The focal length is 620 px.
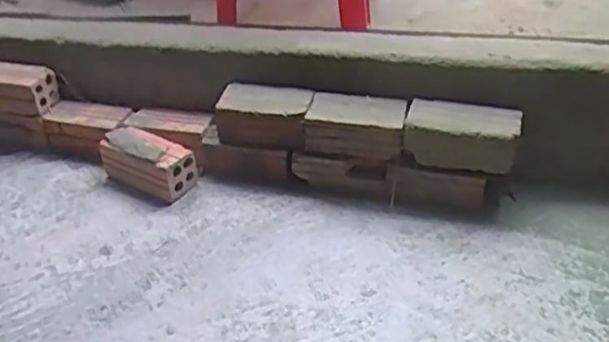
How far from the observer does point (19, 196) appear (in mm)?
1199

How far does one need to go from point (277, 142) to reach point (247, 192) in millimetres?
108

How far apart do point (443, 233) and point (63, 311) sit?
0.618m

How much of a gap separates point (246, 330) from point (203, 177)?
14.91 inches

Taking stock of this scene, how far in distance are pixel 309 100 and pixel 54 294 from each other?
53.9cm

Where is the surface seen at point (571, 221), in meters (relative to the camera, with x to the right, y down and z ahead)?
(0.453, 0.086, 1.056)

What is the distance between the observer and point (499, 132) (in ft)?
3.318

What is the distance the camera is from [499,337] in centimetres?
86.5

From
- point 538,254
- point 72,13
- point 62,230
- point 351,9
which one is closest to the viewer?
point 538,254

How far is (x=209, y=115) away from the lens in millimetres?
1209

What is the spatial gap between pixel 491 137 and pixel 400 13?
1.653 ft

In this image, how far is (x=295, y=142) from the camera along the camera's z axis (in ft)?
3.705

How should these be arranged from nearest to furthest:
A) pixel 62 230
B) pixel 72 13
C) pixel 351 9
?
1. pixel 62 230
2. pixel 351 9
3. pixel 72 13

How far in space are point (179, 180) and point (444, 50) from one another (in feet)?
1.766

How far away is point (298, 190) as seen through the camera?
116.8 centimetres

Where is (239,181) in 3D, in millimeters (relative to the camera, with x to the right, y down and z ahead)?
(-122, 21, 1172)

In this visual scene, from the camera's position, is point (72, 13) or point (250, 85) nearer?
point (250, 85)

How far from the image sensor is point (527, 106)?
1.070 meters

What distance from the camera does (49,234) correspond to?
108.9 cm

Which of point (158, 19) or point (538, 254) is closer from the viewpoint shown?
point (538, 254)

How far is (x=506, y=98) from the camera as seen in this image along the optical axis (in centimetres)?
107.2

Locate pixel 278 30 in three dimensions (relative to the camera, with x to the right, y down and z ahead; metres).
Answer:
(-0.052, -0.276, 1.220)
